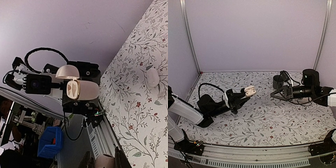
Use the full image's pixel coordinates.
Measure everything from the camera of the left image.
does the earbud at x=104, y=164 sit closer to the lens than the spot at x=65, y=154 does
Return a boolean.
true
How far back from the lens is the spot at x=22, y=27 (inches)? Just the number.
25.0
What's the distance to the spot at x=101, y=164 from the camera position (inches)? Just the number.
3.1
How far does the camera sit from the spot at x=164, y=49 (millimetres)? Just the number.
397
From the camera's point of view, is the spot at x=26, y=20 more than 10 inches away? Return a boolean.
true
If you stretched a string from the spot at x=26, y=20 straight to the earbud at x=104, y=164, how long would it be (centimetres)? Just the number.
73.5
